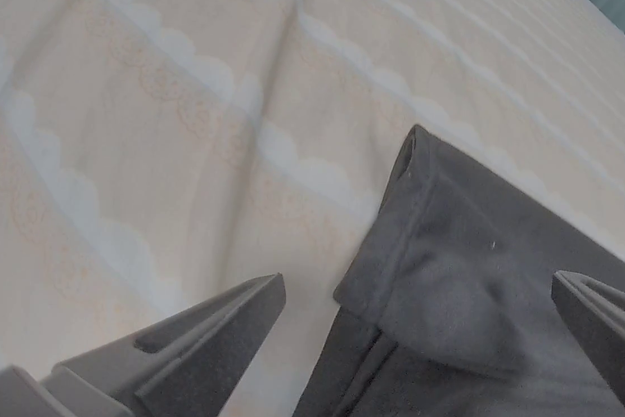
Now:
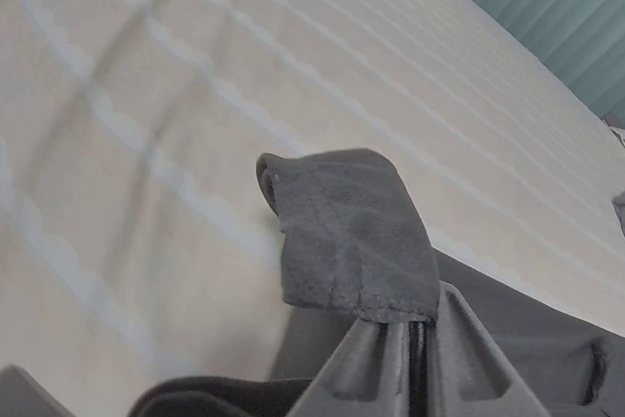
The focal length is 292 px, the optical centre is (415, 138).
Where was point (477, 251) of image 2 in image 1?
out of view
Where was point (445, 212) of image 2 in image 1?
[624, 227]
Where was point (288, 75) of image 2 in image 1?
[474, 83]
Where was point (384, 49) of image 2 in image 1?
[529, 40]
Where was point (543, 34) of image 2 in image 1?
[622, 4]
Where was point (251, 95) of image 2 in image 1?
[454, 114]
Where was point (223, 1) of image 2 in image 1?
out of view
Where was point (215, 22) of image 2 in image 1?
[380, 17]
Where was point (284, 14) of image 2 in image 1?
[437, 3]
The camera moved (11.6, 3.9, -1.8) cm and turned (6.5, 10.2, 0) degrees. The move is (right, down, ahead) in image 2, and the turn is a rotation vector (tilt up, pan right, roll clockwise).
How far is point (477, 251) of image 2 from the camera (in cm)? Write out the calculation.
In image 1: out of view, so can't triangulate
Depth by eye ~ 24.3 cm
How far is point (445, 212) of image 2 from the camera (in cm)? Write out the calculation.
In image 1: (624, 227)
Lens distortion: too large to triangulate
Depth by eye ~ 25.1 cm
